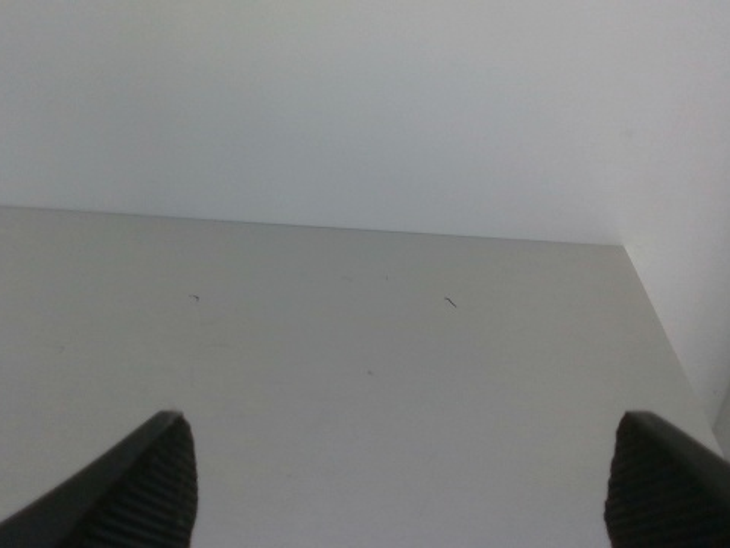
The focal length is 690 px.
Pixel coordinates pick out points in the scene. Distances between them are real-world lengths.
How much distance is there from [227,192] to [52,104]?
17.6 centimetres

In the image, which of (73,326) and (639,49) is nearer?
(73,326)

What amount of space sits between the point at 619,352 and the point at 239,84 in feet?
1.300

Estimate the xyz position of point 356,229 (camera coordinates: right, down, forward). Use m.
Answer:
(-0.008, -0.045, 0.689)

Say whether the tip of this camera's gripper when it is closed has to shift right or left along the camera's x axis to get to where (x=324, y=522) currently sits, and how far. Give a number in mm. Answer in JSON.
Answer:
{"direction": "left", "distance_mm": 30}

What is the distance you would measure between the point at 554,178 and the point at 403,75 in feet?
0.564

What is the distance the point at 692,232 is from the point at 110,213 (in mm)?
574

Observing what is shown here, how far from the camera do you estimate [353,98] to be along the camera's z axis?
2.034 ft

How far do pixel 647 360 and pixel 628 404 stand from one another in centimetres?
5.8

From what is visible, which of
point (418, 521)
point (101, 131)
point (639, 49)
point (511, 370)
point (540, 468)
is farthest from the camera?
point (101, 131)

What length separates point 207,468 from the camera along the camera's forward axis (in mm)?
414

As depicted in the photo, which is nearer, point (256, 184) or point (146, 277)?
point (146, 277)

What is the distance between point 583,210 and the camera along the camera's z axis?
0.662m

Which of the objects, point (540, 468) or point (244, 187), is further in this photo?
point (244, 187)

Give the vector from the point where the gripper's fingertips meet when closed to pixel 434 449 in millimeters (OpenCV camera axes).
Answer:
(36, 80, 318)

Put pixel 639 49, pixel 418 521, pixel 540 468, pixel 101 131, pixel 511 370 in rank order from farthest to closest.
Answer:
1. pixel 101 131
2. pixel 639 49
3. pixel 511 370
4. pixel 540 468
5. pixel 418 521

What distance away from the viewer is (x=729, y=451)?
2.443ft

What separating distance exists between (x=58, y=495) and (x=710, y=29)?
0.625 metres

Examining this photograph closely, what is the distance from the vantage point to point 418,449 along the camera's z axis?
0.436 metres

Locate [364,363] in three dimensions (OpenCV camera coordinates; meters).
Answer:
(-0.001, 0.066, 0.506)

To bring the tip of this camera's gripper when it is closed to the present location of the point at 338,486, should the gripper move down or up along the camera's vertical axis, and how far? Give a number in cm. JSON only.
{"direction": "down", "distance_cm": 9.4}

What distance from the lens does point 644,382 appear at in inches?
19.66

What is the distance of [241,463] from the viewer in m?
0.419

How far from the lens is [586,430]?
1.498 ft

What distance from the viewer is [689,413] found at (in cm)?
47.3

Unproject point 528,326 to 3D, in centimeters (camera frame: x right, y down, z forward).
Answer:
(13.2, 4.2, 55.6)

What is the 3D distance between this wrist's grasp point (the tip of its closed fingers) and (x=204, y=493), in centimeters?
31.1
